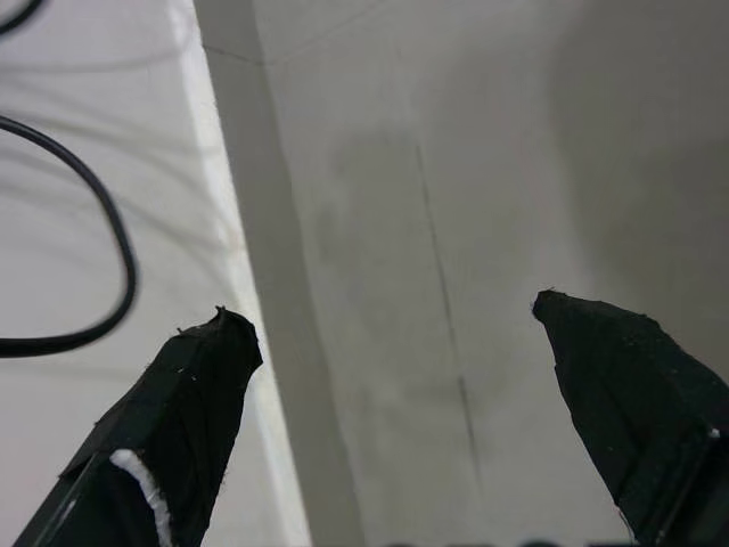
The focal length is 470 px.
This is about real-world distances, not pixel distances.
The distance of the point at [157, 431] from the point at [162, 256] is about 36.4 centimeters.
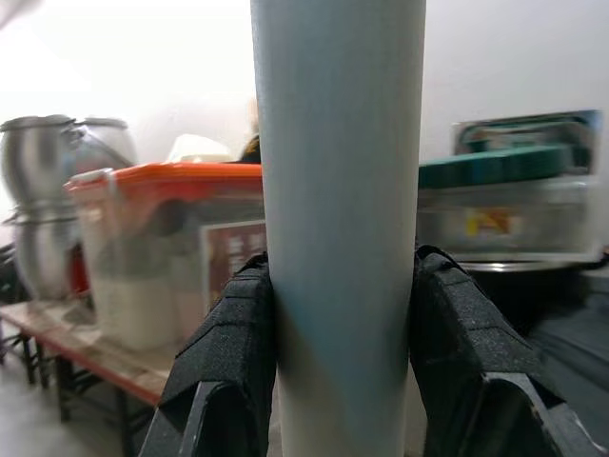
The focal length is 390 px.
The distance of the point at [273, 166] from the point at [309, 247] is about 1.8 centimeters.
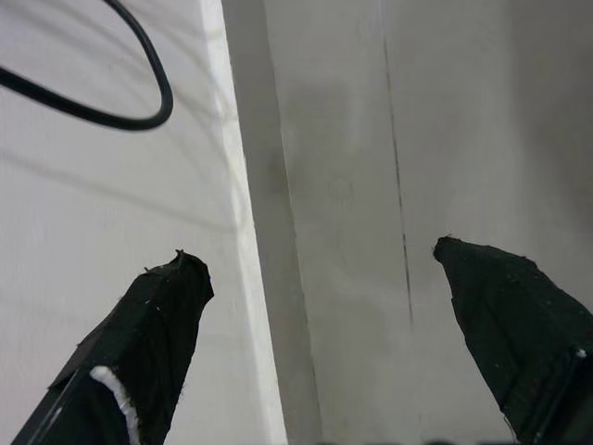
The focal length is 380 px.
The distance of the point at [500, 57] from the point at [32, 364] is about 46.8 centimeters.
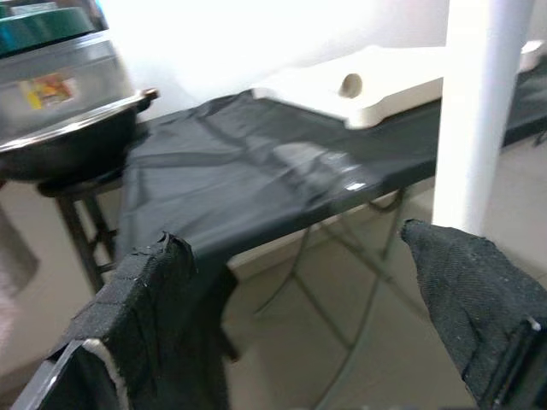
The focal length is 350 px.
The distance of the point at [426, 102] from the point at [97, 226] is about 80.3 centimeters.
